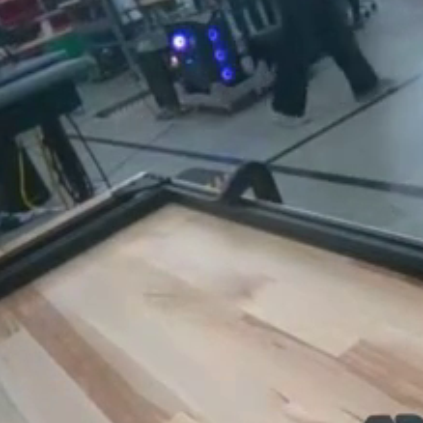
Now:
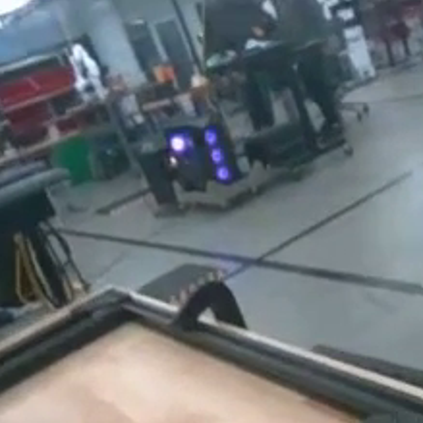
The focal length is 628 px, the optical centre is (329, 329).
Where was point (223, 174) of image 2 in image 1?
[226, 75]
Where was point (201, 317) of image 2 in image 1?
[245, 195]
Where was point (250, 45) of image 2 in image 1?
out of view
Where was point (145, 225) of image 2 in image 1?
[147, 128]
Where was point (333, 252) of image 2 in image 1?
[341, 156]
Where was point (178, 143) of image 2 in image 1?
[180, 41]
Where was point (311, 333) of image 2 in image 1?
hidden
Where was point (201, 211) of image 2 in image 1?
[205, 114]
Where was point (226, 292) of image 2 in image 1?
[266, 173]
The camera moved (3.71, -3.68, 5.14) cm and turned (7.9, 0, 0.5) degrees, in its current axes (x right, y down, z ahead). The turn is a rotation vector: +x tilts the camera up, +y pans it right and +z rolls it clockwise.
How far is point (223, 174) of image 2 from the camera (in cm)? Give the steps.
Match in image 1: (226, 75)
Lens distortion: small
Without the rotation = (226, 75) rotated by (-7.9, 0, -0.5) degrees = (229, 172)
Parallax in x = 229 - 223 = 6 px, too small to triangulate
Depth ≈ 464.1 cm
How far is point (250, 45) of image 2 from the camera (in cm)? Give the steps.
Match in image 1: out of view, so can't triangulate
Depth ≈ 459.1 cm
